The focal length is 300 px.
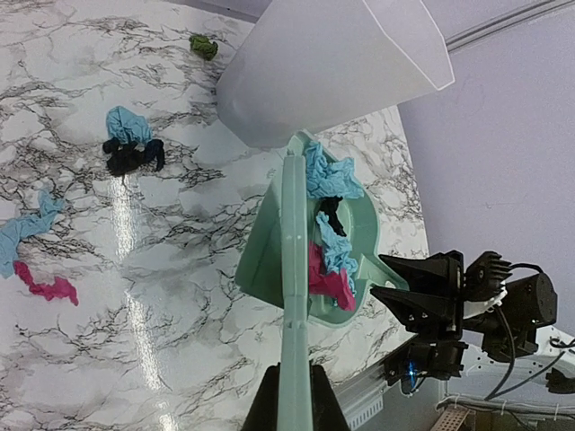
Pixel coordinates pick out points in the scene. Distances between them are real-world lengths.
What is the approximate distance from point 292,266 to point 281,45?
260 mm

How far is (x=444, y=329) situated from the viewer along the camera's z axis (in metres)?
0.281

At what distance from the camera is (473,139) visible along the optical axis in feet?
2.224

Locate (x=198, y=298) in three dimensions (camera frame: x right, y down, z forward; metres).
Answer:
(-0.123, 0.099, 0.371)

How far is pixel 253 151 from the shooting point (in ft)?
1.511

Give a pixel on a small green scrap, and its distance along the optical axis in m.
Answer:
(205, 44), 0.408 m

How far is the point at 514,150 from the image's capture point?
59.2 cm

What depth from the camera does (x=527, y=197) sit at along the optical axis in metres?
0.576

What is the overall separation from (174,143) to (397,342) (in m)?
0.596

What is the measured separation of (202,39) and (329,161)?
32.1 cm

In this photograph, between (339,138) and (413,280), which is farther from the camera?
(339,138)

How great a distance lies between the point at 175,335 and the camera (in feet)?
1.126

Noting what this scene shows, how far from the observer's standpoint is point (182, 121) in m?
0.394

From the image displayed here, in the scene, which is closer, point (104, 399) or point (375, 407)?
point (104, 399)

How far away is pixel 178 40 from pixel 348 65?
31.1cm

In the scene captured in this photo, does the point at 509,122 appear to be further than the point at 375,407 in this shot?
Yes

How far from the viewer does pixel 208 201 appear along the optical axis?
0.402 metres

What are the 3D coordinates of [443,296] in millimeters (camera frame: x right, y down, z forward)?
(156, 78, 283)
